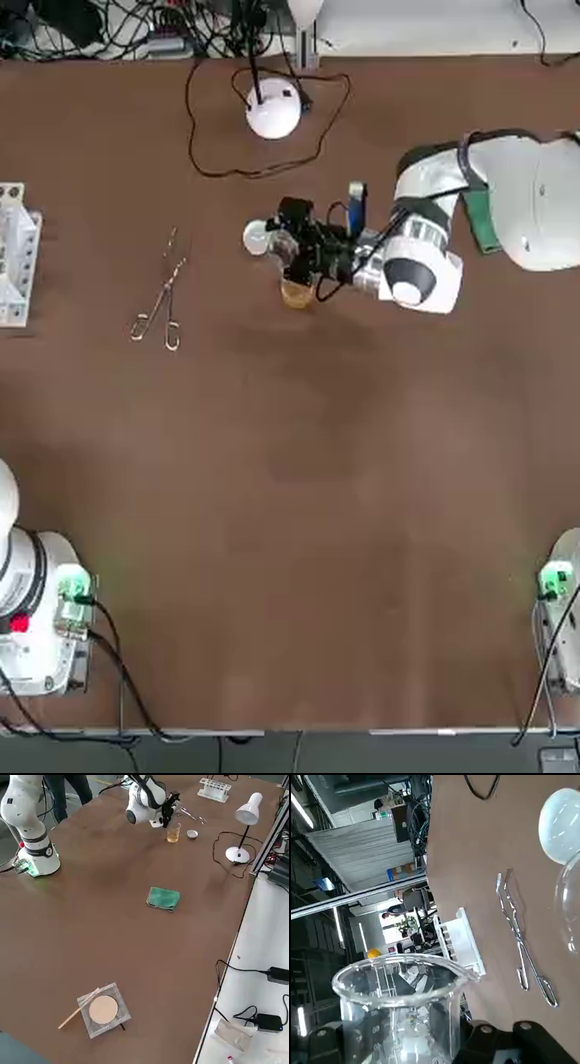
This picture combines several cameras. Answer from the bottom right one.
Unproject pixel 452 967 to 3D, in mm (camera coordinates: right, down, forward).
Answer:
(9, 25, 124)

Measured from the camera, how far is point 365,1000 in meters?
0.09

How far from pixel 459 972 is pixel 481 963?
62.2 cm

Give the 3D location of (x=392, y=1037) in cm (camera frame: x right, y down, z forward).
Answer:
(-1.8, 4.8, 9.4)

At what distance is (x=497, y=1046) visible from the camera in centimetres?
9.1

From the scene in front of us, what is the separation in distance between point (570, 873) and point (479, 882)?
0.42 metres

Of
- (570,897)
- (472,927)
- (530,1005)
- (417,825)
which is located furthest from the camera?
(417,825)

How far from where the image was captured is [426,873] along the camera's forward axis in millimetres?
1283

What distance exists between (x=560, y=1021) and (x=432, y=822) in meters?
0.72

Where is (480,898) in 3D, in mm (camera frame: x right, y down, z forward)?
(109, -51, 577)

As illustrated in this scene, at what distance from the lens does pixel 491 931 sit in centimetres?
56.0

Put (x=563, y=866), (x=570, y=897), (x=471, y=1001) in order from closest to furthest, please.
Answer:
(x=570, y=897), (x=563, y=866), (x=471, y=1001)

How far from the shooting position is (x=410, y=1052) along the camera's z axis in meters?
0.10

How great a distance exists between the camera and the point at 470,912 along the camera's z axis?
0.69 metres

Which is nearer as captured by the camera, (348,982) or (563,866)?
(348,982)

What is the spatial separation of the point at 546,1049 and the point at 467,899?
61.3cm

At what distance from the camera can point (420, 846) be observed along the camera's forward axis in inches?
42.57

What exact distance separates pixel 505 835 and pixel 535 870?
0.296 feet

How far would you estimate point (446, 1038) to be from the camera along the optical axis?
10.0 centimetres

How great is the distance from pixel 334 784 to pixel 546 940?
3.237 ft

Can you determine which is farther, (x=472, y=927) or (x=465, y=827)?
(x=472, y=927)

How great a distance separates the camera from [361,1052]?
95 millimetres

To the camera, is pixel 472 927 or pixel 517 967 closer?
pixel 517 967
